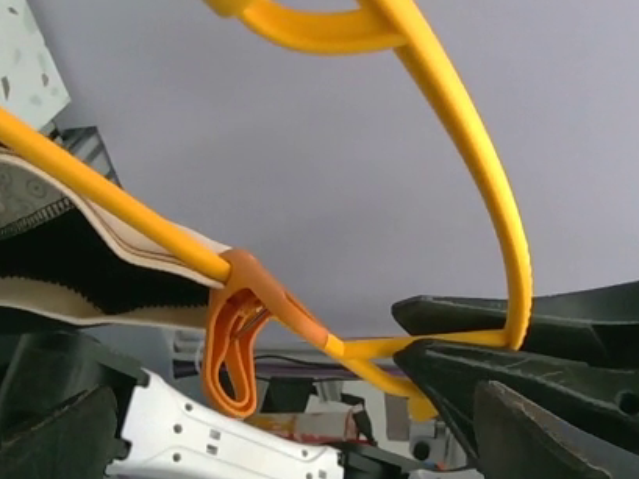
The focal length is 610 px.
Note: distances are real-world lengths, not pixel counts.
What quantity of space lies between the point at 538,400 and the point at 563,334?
0.030 meters

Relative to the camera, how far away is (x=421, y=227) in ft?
1.992

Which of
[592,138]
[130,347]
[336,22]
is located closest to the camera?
[336,22]

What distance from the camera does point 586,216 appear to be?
0.566 meters

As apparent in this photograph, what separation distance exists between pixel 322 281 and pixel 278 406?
1.271ft

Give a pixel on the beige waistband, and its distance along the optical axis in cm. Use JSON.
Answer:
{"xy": [8, 301], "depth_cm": 16.9}

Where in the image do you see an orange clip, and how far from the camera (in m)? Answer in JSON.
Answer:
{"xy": [238, 351], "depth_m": 0.168}

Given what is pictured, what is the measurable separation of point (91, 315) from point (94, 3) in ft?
1.442

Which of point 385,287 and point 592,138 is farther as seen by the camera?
point 385,287

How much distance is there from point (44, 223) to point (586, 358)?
19.2 centimetres

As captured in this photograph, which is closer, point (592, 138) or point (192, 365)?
point (592, 138)

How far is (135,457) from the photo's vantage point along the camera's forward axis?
14.28 inches

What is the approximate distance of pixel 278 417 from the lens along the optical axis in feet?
3.041

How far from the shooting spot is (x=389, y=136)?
554mm

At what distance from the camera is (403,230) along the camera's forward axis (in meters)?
0.614

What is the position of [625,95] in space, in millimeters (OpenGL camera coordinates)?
(247, 115, -494)

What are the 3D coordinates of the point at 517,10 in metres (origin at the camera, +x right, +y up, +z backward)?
(0.151, 0.173, -0.472)

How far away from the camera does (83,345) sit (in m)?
0.369

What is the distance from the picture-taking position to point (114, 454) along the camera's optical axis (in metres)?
0.353
